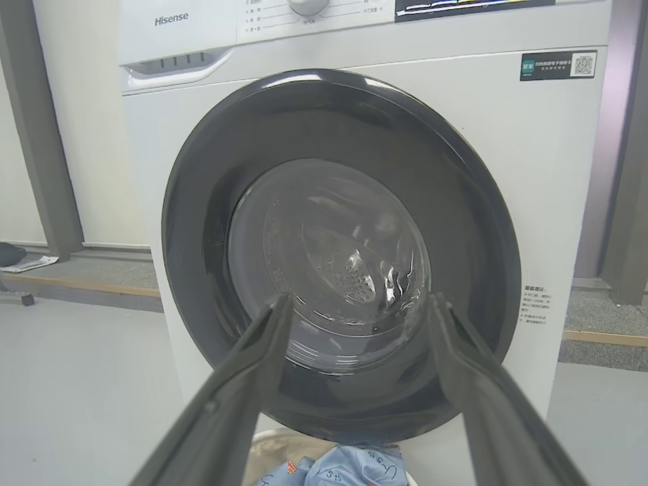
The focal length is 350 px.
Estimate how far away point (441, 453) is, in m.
0.491
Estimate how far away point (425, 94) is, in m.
0.371
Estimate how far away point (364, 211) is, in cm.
44.7
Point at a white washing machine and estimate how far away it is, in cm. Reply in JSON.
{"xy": [362, 130], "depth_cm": 37.2}
